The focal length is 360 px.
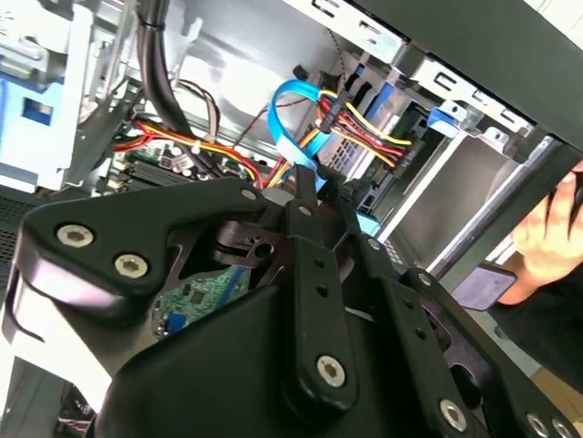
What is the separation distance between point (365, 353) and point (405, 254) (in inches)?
9.15

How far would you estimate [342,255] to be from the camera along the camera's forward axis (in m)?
0.12

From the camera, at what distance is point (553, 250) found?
436mm

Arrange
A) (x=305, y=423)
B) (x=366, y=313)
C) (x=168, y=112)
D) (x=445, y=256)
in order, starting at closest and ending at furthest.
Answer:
(x=305, y=423), (x=366, y=313), (x=168, y=112), (x=445, y=256)

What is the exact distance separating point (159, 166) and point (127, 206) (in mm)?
272

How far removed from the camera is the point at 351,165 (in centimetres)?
23.2

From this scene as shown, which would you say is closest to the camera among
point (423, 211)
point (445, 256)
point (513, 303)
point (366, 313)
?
point (366, 313)

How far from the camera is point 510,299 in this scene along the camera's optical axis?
56.5 centimetres

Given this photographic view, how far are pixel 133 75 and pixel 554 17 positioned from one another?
375 mm

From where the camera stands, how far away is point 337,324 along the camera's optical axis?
7.4cm

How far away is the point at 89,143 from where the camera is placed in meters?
0.21

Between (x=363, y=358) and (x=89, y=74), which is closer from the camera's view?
(x=363, y=358)

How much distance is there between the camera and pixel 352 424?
0.208 feet

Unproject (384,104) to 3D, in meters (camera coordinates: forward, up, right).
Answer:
(0.222, 0.069, 0.058)

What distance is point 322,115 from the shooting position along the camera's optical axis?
19.8 centimetres

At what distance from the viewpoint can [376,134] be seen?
0.20 meters

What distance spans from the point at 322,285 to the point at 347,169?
161 mm

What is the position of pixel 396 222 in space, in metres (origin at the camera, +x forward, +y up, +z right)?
(0.236, -0.003, 0.070)

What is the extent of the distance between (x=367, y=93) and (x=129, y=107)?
0.19 metres

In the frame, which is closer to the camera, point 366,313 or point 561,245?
point 366,313

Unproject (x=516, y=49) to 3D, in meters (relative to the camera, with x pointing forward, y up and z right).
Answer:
(0.165, 0.077, 0.105)

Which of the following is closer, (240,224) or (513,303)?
(240,224)

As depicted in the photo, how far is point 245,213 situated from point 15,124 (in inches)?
4.78
